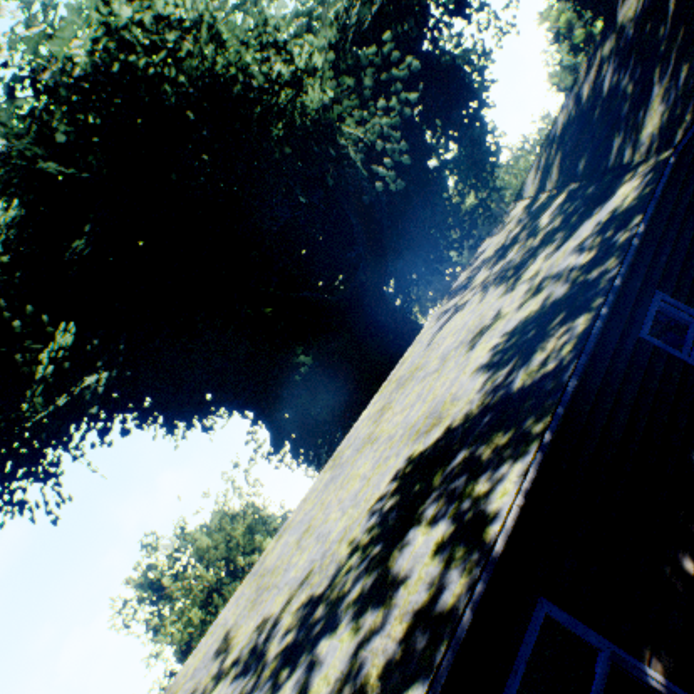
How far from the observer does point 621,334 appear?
289 inches

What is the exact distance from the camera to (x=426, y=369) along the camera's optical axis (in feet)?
33.1

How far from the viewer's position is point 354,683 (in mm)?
4441

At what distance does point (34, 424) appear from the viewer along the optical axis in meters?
15.0

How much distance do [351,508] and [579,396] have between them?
3.53 meters

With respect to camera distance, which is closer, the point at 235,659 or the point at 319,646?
the point at 319,646

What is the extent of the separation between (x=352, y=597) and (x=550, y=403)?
2.87 m

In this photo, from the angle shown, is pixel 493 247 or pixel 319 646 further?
pixel 493 247

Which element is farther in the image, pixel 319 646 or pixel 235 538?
pixel 235 538

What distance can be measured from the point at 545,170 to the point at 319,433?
55.4 feet

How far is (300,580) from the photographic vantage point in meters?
7.34

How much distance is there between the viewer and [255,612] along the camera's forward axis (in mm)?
7961

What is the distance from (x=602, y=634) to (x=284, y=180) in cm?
1557

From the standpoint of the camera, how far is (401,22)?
64.8ft

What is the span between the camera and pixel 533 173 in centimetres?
1476

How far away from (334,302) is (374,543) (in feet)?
53.6

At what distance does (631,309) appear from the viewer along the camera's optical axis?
25.0 feet

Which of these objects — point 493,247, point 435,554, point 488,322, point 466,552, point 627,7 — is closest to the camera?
point 466,552

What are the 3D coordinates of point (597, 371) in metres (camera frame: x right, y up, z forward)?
(3.32, -0.32, 6.94)

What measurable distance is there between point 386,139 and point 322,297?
6.73 meters

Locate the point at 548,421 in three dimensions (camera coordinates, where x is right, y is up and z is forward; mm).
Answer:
(1888, -692, 4912)

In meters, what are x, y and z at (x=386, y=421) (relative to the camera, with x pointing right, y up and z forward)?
(0.74, -1.35, 9.74)

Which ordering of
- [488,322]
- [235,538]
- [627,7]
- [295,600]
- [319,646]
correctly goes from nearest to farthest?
[319,646] < [295,600] < [488,322] < [627,7] < [235,538]
